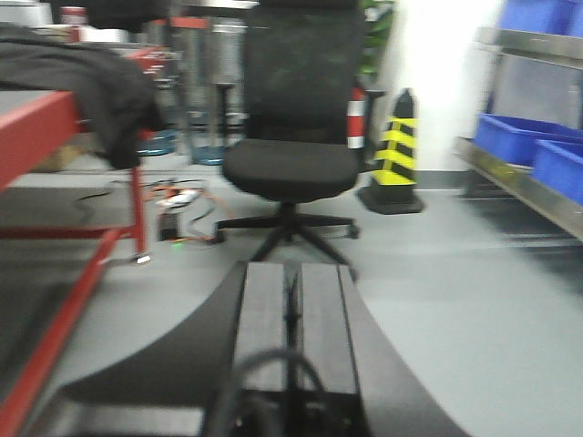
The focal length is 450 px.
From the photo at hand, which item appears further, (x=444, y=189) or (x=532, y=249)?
(x=444, y=189)

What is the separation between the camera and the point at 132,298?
1552 millimetres

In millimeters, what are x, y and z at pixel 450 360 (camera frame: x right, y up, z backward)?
(489, -486, -1341)

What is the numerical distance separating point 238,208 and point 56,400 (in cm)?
217.5

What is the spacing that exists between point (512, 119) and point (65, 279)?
206.9 centimetres

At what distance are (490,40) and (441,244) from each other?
0.940 m

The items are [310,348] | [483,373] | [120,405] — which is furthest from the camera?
[483,373]

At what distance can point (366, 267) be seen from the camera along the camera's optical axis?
70.50 inches

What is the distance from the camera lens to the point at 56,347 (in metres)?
1.149

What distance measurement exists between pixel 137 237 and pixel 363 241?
3.117 ft

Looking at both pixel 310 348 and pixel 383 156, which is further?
pixel 383 156

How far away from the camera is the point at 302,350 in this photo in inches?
3.45

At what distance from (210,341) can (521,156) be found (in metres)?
2.120

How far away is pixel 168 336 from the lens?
86 mm

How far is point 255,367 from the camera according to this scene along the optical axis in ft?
0.268

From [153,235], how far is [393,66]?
1634 mm

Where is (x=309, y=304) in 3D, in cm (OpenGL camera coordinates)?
(0.5, -2.5, -10.3)

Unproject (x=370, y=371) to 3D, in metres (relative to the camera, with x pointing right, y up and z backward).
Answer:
(0.015, -0.032, -0.082)

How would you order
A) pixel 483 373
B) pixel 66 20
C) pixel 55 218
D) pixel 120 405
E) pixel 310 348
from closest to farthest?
pixel 120 405 → pixel 310 348 → pixel 483 373 → pixel 66 20 → pixel 55 218

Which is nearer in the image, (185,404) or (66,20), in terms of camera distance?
(185,404)

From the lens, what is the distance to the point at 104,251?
5.118ft

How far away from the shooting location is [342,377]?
80 millimetres

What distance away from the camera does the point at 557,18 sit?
5.545ft
